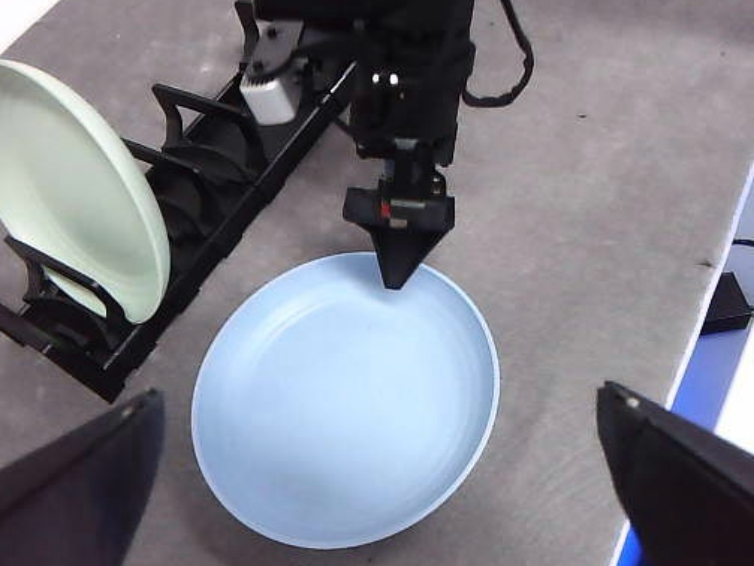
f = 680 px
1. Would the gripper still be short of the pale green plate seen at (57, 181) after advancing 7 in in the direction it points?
Yes
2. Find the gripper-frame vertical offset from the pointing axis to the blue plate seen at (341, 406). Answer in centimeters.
Down: 16.8 cm
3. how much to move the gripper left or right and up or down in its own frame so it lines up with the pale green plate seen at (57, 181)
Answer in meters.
Left: 0.233 m and down: 0.040 m
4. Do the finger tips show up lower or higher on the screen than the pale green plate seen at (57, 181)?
Lower
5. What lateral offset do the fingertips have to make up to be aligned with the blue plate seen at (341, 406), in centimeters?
Left: 2.7 cm
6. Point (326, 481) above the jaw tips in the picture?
No
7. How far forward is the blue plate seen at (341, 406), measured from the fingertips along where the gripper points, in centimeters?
27.2 cm
